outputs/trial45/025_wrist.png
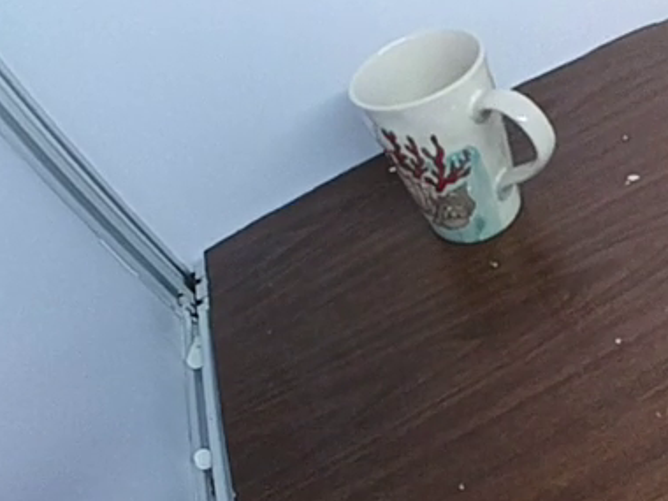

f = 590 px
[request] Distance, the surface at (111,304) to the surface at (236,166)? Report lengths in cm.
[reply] They're about 16.9 centimeters apart.
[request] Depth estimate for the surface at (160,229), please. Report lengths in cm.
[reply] 56.6 centimeters, roughly.
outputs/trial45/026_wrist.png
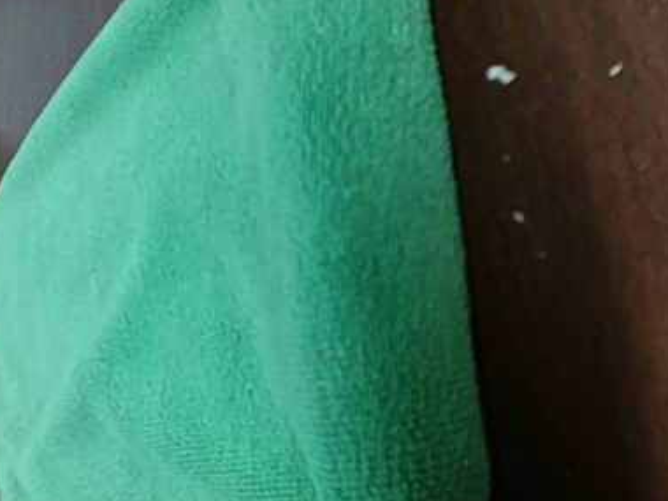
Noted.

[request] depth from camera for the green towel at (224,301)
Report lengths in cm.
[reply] 11.9 centimeters, roughly.
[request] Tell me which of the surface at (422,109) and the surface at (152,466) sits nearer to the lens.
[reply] That's the surface at (422,109).
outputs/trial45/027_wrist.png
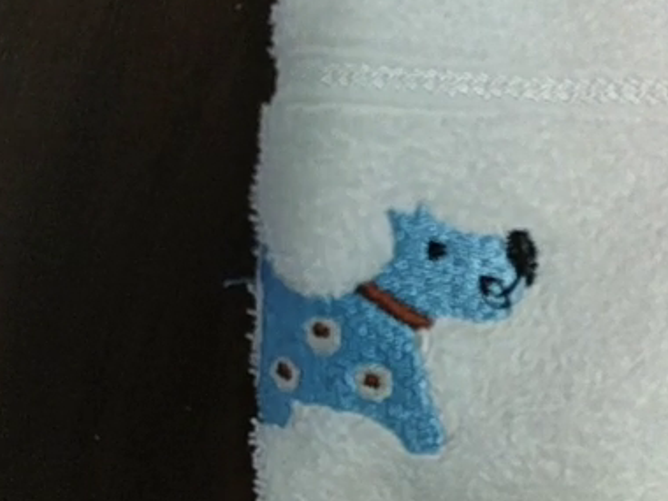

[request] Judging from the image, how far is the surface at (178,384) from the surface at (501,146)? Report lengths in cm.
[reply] 7.4 centimeters
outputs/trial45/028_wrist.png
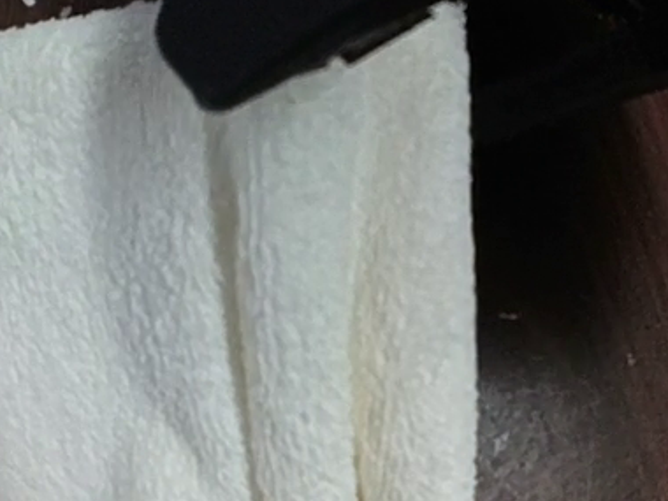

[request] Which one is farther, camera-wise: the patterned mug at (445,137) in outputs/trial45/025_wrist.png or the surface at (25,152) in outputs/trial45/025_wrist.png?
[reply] The surface at (25,152) in outputs/trial45/025_wrist.png is further.
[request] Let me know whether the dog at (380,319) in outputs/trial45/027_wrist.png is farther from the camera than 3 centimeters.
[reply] yes
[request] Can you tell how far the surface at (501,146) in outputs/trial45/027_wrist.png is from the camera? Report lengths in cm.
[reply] It's about 8.1 centimeters away.
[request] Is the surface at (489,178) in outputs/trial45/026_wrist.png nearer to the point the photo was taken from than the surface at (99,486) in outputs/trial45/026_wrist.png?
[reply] yes
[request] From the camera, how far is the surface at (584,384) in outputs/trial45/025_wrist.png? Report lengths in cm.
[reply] About 32.2 centimeters from the camera.
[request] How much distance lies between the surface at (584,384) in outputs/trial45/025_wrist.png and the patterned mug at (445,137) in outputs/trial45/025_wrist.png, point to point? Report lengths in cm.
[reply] Close to 17.2 centimeters.
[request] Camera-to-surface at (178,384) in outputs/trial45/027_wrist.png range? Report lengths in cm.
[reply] It's 11.1 centimeters away.
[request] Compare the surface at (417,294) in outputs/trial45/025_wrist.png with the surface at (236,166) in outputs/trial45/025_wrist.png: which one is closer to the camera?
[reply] It looks like the surface at (417,294) in outputs/trial45/025_wrist.png is nearer.
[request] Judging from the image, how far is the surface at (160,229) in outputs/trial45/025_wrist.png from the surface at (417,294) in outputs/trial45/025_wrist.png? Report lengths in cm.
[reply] Around 27.6 centimeters, point to point.
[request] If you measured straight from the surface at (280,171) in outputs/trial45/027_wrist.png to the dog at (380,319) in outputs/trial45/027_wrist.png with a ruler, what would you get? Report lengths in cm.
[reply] Roughly 2.8 centimeters in a straight line.
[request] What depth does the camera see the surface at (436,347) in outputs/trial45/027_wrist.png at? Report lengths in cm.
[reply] Roughly 8.0 centimeters from the viewpoint.
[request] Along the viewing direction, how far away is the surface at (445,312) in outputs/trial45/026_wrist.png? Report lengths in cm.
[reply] 8.4 centimeters, roughly.
